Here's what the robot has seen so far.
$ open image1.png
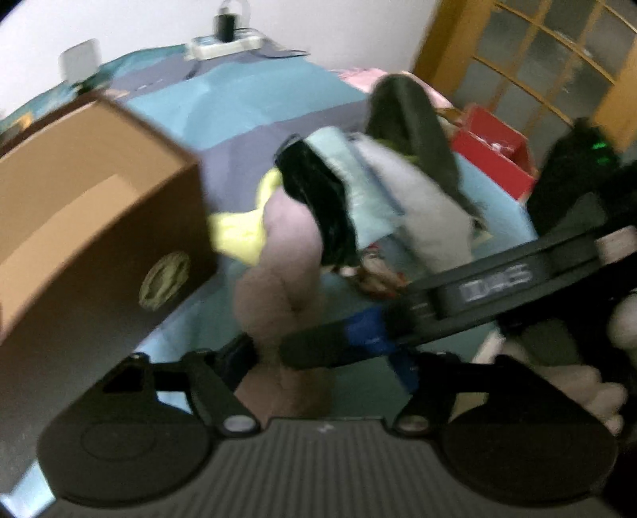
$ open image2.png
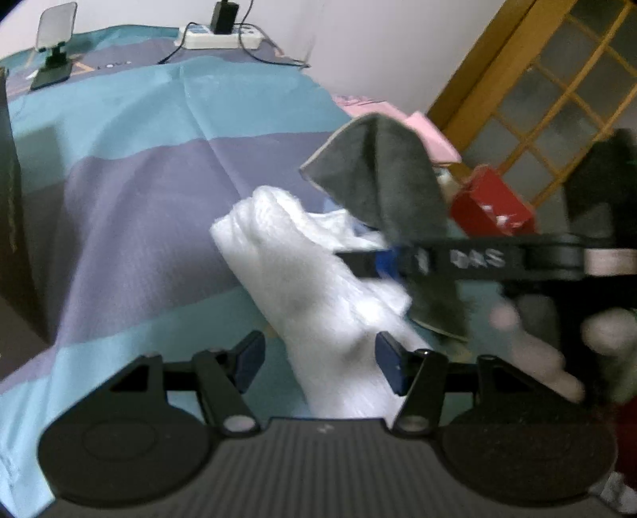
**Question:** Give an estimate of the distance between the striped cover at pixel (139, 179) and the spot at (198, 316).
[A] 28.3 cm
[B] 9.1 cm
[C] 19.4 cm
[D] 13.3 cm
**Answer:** D

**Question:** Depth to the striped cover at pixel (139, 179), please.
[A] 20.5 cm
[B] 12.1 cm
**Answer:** A

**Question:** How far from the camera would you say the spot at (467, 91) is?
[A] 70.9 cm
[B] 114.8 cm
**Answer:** B

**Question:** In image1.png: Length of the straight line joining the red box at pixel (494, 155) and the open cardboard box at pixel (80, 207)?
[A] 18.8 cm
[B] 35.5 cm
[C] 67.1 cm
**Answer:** C

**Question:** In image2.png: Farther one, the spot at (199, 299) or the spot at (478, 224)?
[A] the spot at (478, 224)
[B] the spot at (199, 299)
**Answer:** A

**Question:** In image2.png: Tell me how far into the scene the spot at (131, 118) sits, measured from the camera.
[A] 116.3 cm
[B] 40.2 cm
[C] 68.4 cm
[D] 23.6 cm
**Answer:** D

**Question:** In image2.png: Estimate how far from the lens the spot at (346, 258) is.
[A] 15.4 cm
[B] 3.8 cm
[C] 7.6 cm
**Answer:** A

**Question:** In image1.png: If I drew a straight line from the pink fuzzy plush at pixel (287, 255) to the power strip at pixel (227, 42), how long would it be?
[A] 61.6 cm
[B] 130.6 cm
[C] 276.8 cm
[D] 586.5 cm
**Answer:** A

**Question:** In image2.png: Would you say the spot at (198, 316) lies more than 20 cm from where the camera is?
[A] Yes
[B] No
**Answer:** B

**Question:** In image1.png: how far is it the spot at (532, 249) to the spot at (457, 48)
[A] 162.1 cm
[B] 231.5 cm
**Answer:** A

